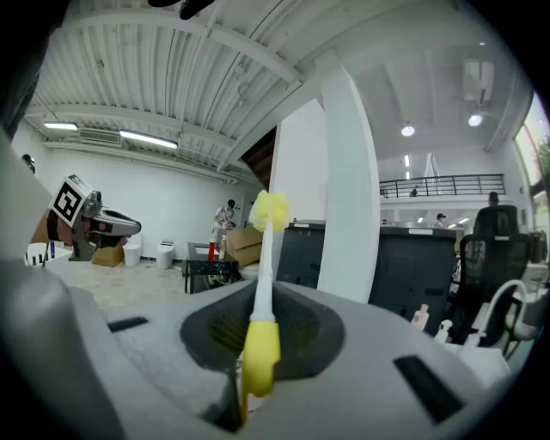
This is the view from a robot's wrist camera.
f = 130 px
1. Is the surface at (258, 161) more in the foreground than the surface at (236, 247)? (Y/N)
N
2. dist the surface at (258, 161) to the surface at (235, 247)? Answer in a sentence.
I'd say 1.98 m.
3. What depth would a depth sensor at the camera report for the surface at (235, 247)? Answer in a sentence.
Its depth is about 1.43 m.
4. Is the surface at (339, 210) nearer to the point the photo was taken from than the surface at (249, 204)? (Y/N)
Y
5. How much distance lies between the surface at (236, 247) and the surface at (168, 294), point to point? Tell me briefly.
approx 1.42 m
